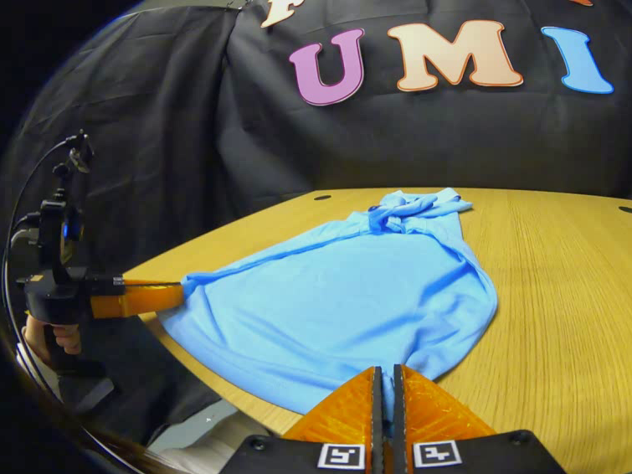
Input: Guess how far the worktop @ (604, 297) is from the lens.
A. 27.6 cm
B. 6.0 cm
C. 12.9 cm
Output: C
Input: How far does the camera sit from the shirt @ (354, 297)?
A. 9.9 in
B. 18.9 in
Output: A
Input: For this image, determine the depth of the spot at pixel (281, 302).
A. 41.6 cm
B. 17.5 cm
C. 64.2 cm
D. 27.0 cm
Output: D
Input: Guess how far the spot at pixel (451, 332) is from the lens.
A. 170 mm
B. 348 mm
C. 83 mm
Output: A
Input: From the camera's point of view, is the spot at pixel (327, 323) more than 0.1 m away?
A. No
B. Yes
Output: B
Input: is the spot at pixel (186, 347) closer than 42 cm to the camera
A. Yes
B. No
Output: A
